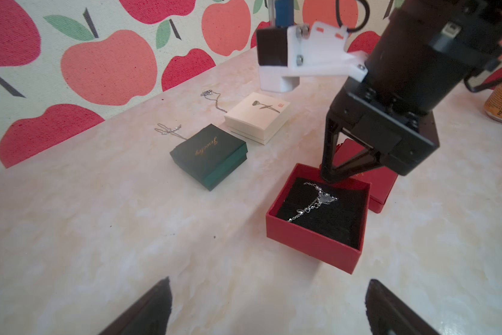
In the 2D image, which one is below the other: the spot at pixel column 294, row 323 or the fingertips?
the spot at pixel column 294, row 323

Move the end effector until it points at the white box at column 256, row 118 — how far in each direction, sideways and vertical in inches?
0.9 left, then 0.3 up

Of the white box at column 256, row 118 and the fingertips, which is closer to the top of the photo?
the white box at column 256, row 118

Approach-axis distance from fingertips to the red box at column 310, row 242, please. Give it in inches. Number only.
2.4

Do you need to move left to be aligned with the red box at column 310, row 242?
nope

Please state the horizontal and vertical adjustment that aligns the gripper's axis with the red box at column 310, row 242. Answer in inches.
1.3 right, then 1.3 down

